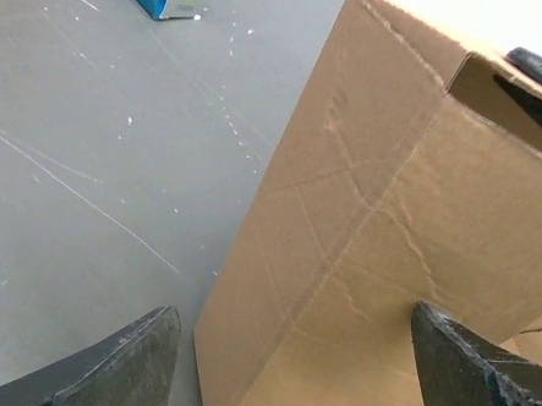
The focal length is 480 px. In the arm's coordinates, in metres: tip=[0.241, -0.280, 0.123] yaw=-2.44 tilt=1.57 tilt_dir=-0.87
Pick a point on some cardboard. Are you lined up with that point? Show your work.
Cardboard: pixel (410, 188)
Going straight down, the gripper lands at: (267, 347)
Gap right in the picture: about 0.008 m
Gap up in the picture: about 0.011 m
Picture right, in the arm's axes = (cos(yaw), sin(yaw)) = (cos(-2.44), sin(-2.44)) = (-0.764, -0.645)
Picture up, in the arm's axes = (-sin(yaw), cos(yaw)) = (0.645, -0.764)
Move = gap right * picture right + gap up * picture up = 0.008 * (-0.764, -0.645) + 0.011 * (0.645, -0.764) = (0.001, -0.014) m
New position = tip + move = (0.241, -0.280) + (0.001, -0.014) = (0.242, -0.294) m
Length of the move = sqrt(0.001^2 + (-0.014)^2) = 0.014 m
Lined up (within 0.02 m)? 0.014 < 0.02, so yes
